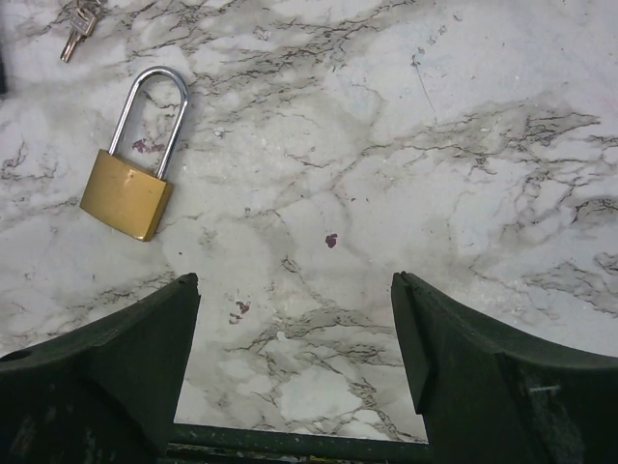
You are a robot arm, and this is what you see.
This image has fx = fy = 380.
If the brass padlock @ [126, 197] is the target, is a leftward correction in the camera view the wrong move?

no

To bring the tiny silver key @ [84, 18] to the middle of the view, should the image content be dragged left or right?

right

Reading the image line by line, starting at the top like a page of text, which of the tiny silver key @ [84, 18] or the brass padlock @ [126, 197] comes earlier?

the tiny silver key

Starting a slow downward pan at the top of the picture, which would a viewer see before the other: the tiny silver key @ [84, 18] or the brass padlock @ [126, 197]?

the tiny silver key

